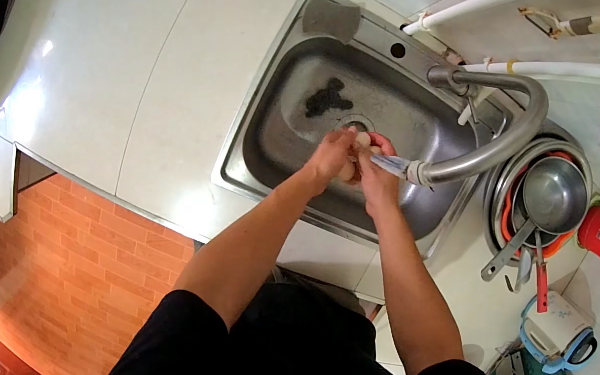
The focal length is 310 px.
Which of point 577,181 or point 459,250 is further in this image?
point 459,250

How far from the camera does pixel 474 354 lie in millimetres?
829

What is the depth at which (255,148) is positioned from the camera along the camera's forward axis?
77.0 centimetres

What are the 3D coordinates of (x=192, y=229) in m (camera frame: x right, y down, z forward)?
(-0.231, 0.086, 0.636)

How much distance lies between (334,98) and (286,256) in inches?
15.61

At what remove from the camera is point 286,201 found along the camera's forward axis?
0.43 meters

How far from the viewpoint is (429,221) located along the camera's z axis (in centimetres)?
70.5

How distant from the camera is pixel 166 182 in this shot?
0.61 metres

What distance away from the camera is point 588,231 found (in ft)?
2.14

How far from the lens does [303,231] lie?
761 millimetres

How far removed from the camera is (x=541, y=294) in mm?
496

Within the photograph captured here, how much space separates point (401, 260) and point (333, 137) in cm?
22.1

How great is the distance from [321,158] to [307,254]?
0.29m

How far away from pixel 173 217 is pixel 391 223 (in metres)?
0.45

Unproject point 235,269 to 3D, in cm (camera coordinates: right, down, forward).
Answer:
(-7.6, 9.3, 34.8)

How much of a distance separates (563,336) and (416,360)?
0.68 m

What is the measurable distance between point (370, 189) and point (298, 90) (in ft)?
1.24

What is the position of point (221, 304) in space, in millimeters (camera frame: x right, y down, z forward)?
(-90, 126, 320)

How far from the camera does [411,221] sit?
74.7 cm
